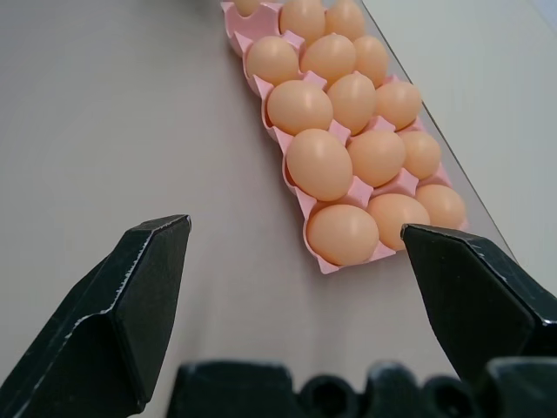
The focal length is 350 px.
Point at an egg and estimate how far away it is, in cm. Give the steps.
Location: (341, 232)
Edge pixels: (306, 235), (378, 235)
Span in the image = 378 - 306 = 72 px
True span ≈ 4.4 cm
Distance = focal length * true span / span in the image = 350 * 4.4 / 72 = 21.4 cm
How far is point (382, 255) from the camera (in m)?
0.223
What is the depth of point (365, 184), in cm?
23.9
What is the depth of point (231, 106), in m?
0.273
